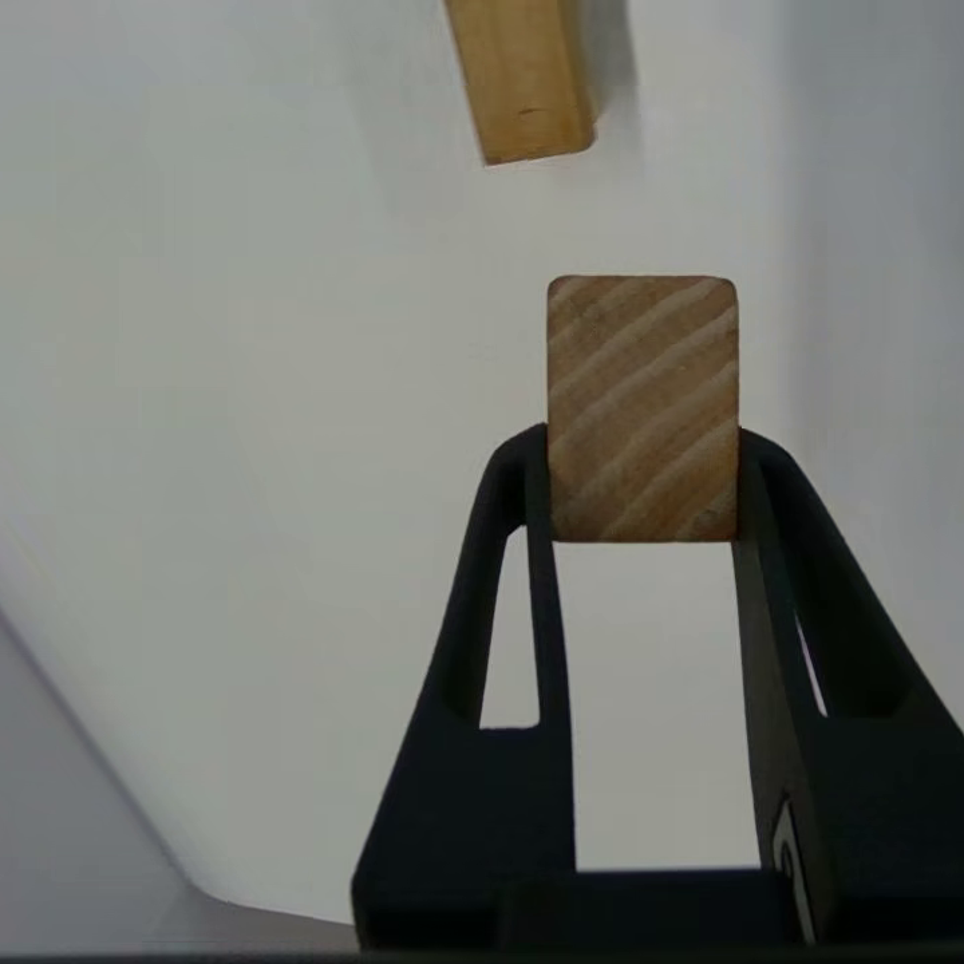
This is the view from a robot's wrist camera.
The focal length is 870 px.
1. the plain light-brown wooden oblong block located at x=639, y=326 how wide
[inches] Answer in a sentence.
Width-wise, the plain light-brown wooden oblong block located at x=639, y=326 comes in at 1.0 inches.
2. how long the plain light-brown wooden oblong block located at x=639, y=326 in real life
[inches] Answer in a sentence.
Tip to tip, the plain light-brown wooden oblong block located at x=639, y=326 measures about 1.3 inches.
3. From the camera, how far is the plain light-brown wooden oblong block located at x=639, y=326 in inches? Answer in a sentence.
The distance from the camera to the plain light-brown wooden oblong block located at x=639, y=326 is 4.3 inches.
